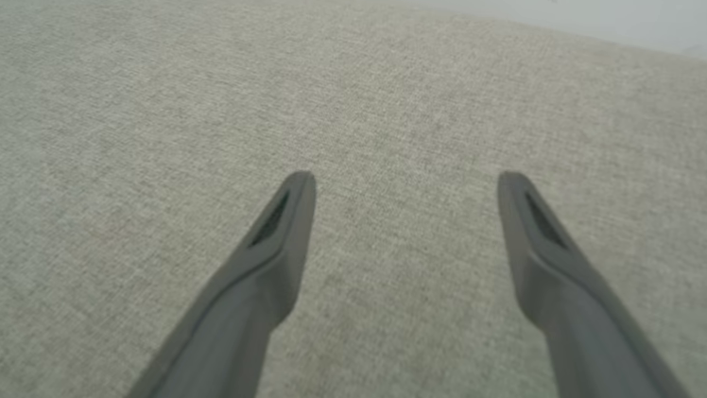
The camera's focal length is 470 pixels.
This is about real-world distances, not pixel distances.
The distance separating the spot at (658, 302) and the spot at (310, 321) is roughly 93 mm.
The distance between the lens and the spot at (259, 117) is 189 mm.
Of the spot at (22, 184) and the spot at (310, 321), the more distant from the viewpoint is the spot at (22, 184).
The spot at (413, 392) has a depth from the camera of 111 mm.
